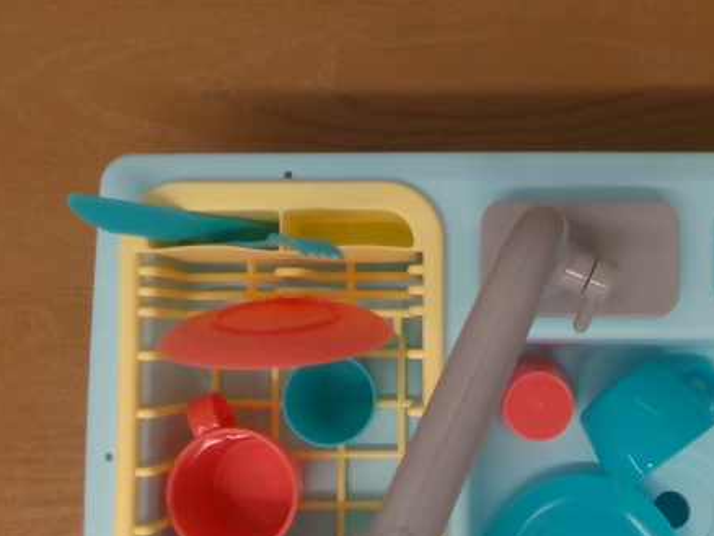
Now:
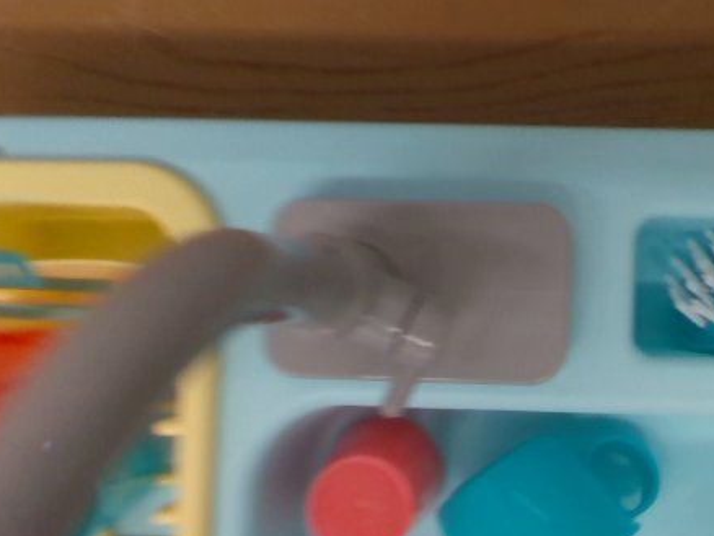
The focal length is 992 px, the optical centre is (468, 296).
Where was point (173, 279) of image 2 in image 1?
[540, 230]
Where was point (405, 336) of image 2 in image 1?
[590, 281]
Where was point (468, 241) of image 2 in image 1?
[614, 226]
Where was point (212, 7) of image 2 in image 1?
[385, 72]
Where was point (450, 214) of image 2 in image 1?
[601, 209]
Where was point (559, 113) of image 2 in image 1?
[639, 142]
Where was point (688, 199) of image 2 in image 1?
out of view
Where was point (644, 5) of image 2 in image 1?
[698, 65]
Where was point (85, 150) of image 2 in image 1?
[350, 175]
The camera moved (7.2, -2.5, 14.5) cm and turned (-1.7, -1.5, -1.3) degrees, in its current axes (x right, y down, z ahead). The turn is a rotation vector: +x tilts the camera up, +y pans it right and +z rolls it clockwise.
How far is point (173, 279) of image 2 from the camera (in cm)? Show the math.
Same point in image 1: (540, 230)
Lens distortion: small
Corrected for the turn = (540, 230) rotated by (1.7, 1.5, 1.3) degrees = (568, 202)
Parallax in x = 568 − 173 = 395 px
Pixels from centre = 568 − 468 = 100 px
Depth = (focal length × move right − pixels from centre × move ahead) / parallax = (992 × 7.2 − 100 × 14.5) / 395 = (7142.4 − 1450) / 395 = 5692.4 / 395 = 14.4 cm
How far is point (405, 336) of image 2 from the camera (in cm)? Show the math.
Same point in image 1: (590, 281)
Lens distortion: small
Corrected for the turn = (590, 281) rotated by (1.7, 1.5, 1.3) degrees = (617, 255)
Parallax in x = 617 − 405 = 212 px
Pixels from centre = 617 − 468 = 149 px
Depth = (focal length × move right − pixels from centre × move ahead) / parallax = (992 × 7.2 − 149 × 14.5) / 212 = (7142.4 − 2160.5) / 212 = 4981.9 / 212 = 23.5 cm
